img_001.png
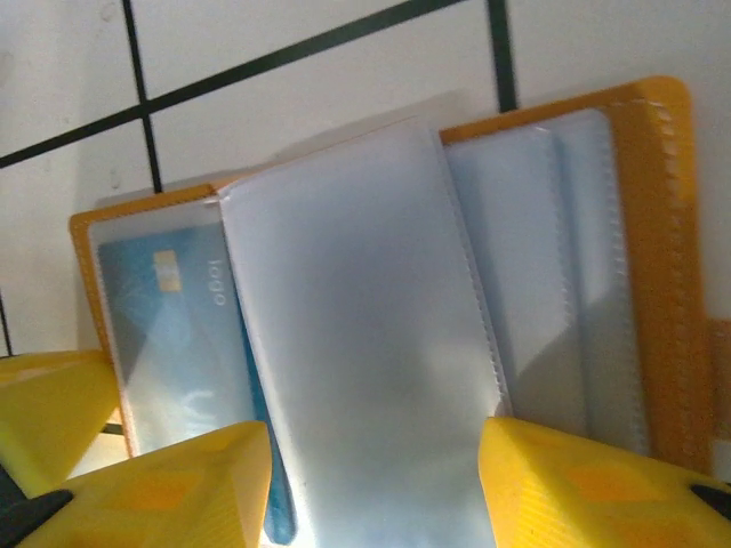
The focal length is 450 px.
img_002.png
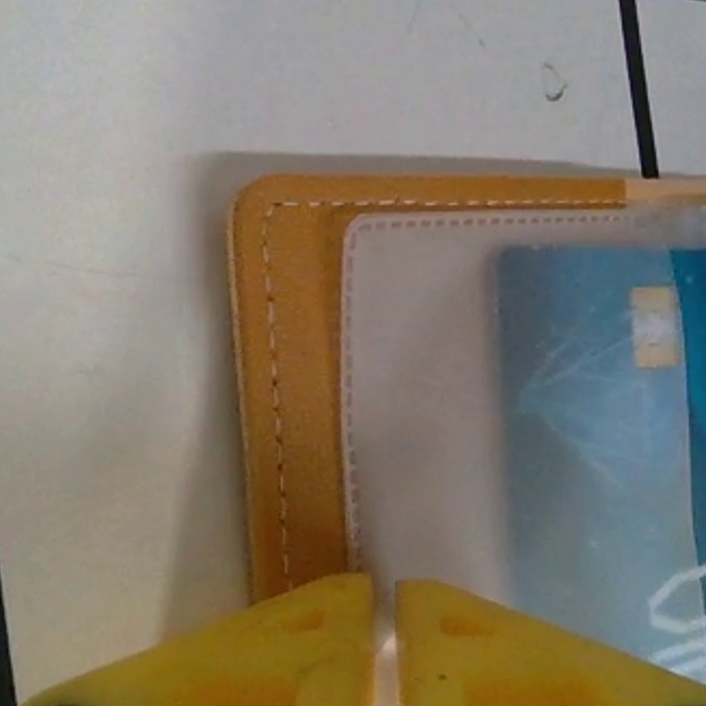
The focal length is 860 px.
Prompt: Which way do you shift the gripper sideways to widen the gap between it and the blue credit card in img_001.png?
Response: right

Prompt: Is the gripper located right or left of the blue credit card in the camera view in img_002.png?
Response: left

